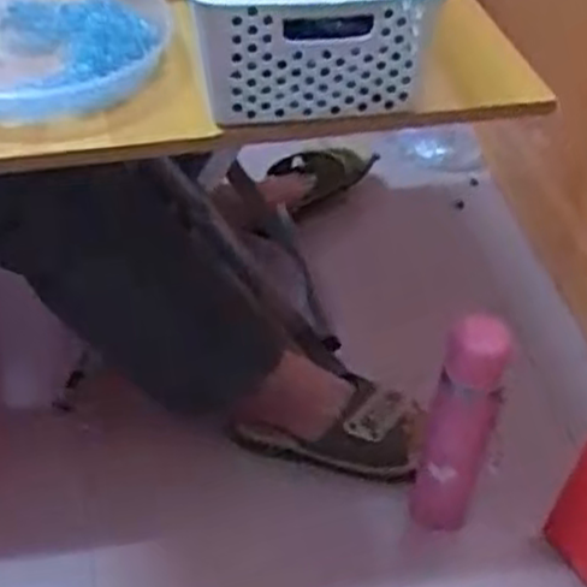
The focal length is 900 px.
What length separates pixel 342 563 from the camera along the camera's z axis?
1.076m

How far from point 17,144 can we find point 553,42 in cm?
105.6

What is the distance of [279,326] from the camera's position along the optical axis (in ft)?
3.737

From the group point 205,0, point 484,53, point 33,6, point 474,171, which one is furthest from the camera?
point 474,171

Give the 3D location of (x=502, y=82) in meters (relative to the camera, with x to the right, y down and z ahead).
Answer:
(0.167, -0.169, 0.721)

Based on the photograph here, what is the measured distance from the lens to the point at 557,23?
146.7 centimetres

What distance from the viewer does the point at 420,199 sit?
4.911 ft

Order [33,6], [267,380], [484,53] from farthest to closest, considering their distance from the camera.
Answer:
[267,380] → [33,6] → [484,53]

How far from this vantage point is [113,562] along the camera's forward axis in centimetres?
99.0

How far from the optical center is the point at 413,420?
1061mm

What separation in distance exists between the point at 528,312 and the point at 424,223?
24.7 centimetres

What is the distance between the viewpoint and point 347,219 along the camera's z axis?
1507mm

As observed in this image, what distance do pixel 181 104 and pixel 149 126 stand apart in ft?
0.113

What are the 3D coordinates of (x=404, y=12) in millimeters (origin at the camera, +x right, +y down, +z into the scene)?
(79, -200, 642)

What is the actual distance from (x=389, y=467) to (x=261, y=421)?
16.1 centimetres

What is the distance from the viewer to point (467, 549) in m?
1.036

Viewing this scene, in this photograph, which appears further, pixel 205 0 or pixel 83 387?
pixel 83 387

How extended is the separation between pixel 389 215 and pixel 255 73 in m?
0.851

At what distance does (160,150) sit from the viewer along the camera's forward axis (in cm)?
71.5

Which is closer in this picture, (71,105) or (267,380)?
(71,105)

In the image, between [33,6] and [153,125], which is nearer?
[153,125]

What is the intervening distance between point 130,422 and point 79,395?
2.94 inches

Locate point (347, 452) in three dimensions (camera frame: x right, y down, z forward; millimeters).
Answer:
(64, 190, 1067)
